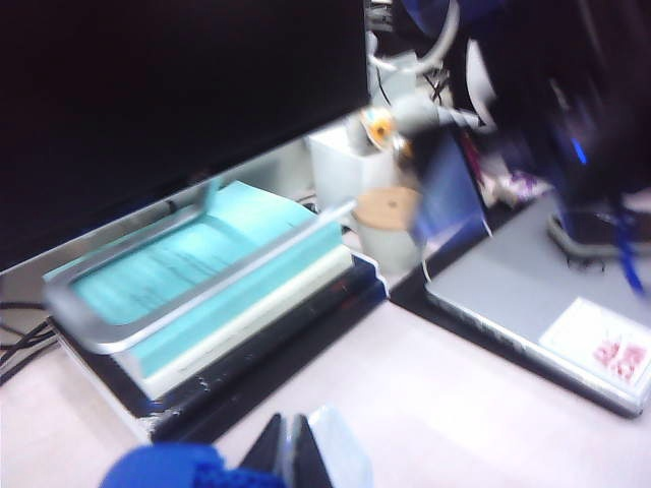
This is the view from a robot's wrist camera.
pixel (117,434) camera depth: 16 inches
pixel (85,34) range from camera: 12 inches
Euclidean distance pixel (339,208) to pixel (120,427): 12 inches
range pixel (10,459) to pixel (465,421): 16 inches
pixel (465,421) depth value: 16 inches
